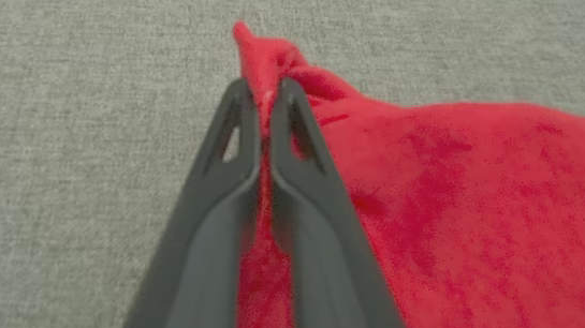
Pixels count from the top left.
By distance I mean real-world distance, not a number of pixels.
Give me the direct distance from the spot at (337, 232) to the spot at (305, 199). distance from the spot at (337, 232) to the spot at (305, 199) is roughly 0.7cm
What's nearer the camera in this picture, the spot at (29, 284) or the spot at (305, 199)? For the spot at (29, 284) versus the spot at (305, 199), closer to the camera is the spot at (305, 199).
Next: depth of the spot at (81, 256) minus depth of the spot at (337, 232). The depth of the spot at (81, 256) exceeds that of the spot at (337, 232) by 4.4cm.
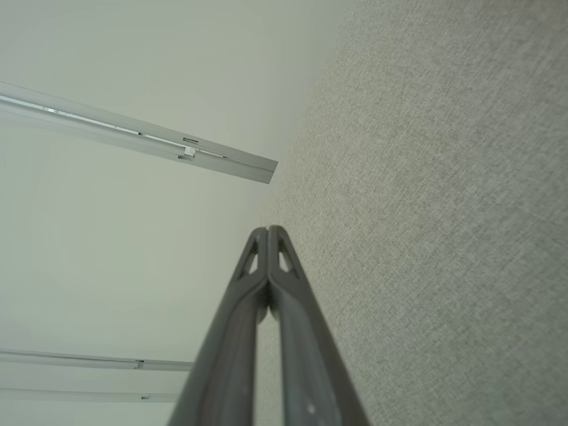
Give me the direct distance from the spot at (444, 351) to the spot at (315, 172). distance from the spot at (444, 351) to the spot at (315, 172) is roughly 18.7cm
What's nearer the camera in this picture, the spot at (260, 55) or the spot at (444, 351)? For the spot at (260, 55) versus the spot at (444, 351), closer to the camera is the spot at (444, 351).
Next: depth of the spot at (315, 172) minus depth of the spot at (468, 360). The depth of the spot at (315, 172) exceeds that of the spot at (468, 360) by 15.8cm.
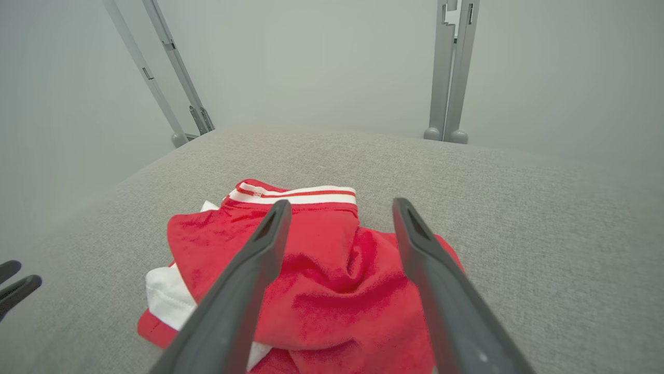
Give me the direct distance from the spot at (60, 173) to the spot at (388, 226). distance from the spot at (60, 173) to the spot at (388, 226) is roughly 85.9cm
What's nearer the camera in this picture, the spot at (248, 302) or the spot at (388, 226)? For the spot at (248, 302) versus the spot at (388, 226), closer to the camera is the spot at (248, 302).
Next: depth of the spot at (59, 97) minus depth of the spot at (521, 293). The depth of the spot at (59, 97) exceeds that of the spot at (521, 293) by 42.9cm.
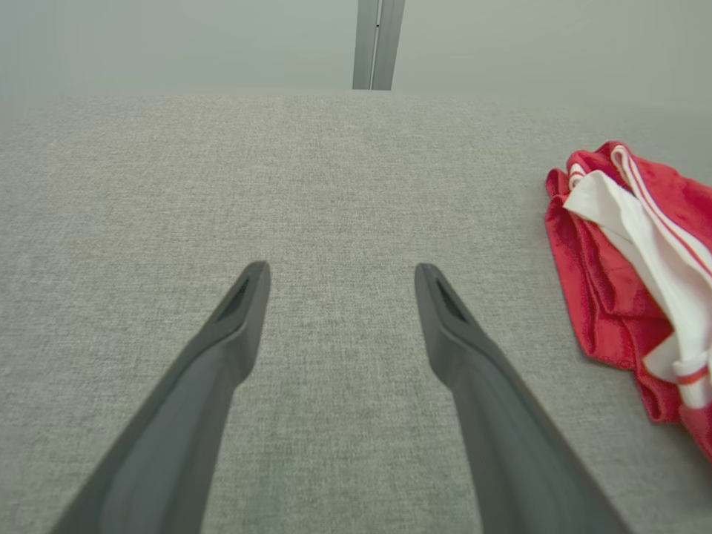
Give me the direct distance from the spot at (153, 276) to the spot at (297, 484). distance from the spot at (153, 276) to the spot at (297, 484) is roughly 11.2cm
What's nearer the camera in this picture, the spot at (341, 278) or the spot at (334, 352)? For the spot at (341, 278) versus the spot at (334, 352), closer to the camera is the spot at (334, 352).
Next: depth of the spot at (414, 169) minus depth of the spot at (153, 276). The depth of the spot at (414, 169) exceeds that of the spot at (153, 276) by 7.6cm.
